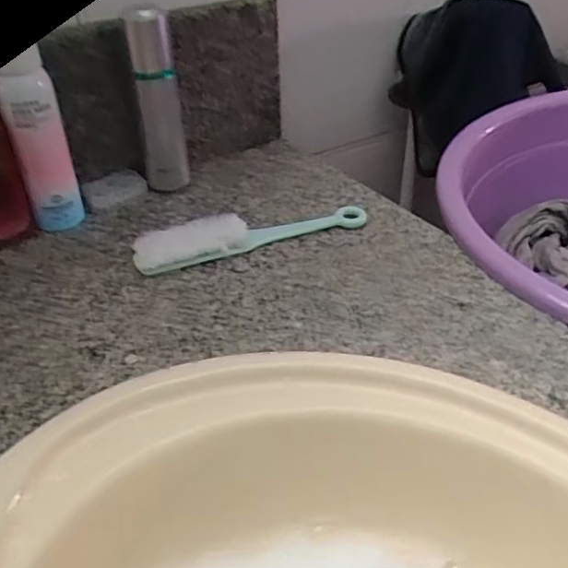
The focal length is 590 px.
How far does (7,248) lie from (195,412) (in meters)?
0.27

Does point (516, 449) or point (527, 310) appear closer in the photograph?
point (516, 449)

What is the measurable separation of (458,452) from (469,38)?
0.51 metres

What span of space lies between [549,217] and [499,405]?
368 mm

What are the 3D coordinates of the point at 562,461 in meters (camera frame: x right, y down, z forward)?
(0.157, 0.100, 0.330)

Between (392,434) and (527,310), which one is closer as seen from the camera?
(392,434)

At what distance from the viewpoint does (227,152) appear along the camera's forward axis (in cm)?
64.8

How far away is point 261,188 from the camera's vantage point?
595 mm

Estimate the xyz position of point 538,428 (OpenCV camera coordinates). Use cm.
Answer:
(15.1, 8.6, 34.7)

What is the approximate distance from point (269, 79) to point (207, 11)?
10.8cm

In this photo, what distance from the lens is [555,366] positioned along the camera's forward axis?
0.40 meters

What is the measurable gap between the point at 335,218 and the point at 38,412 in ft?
0.97

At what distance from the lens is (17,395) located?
38.4 centimetres

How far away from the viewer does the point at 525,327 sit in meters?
0.43

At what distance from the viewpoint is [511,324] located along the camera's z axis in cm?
43.0

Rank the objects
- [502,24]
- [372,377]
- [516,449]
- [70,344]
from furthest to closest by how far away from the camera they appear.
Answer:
1. [502,24]
2. [70,344]
3. [372,377]
4. [516,449]

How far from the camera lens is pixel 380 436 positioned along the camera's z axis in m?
0.36

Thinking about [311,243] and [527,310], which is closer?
[527,310]

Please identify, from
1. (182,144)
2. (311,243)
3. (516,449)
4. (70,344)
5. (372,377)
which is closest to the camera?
(516,449)

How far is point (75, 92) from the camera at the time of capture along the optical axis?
0.54 m

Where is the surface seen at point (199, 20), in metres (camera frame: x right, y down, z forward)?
(-0.081, -0.253, 0.562)

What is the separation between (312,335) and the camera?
425 mm
